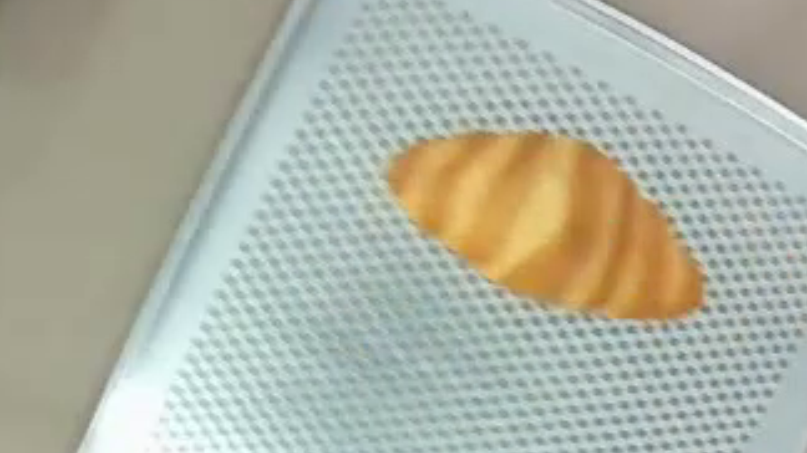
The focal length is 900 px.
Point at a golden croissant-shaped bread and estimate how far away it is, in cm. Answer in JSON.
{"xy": [536, 207], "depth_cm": 34.7}
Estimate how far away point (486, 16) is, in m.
0.39
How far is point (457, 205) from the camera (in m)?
0.36
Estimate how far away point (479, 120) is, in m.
0.39
